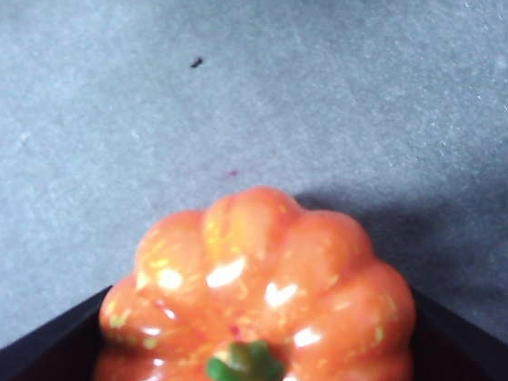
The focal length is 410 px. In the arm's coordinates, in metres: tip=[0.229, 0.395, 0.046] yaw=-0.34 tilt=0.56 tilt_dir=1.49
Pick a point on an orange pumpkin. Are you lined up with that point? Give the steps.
Orange pumpkin: at (258, 307)
Going straight down, the gripper lands at: (257, 297)
Offset right in the image ≈ 0.005 m
Offset up in the image ≈ 0.001 m
Image right, in the arm's axes = (cos(yaw), sin(yaw)) = (cos(-0.34), sin(-0.34)) = (0.943, -0.333)
Image up, in the arm's axes = (-sin(yaw), cos(yaw)) = (0.333, 0.943)
Move = offset right · image right + offset up · image up = 0.005 · (0.943, -0.333) + 0.001 · (0.333, 0.943) = (0.005, -0.001) m
New position = tip + move = (0.229, 0.395) + (0.005, -0.001) = (0.234, 0.394) m
Distance to move = √(0.005² + (-0.001)²) = 0.005 m
Lined up (within 0.02 m)? 0.005 < 0.02, so yes
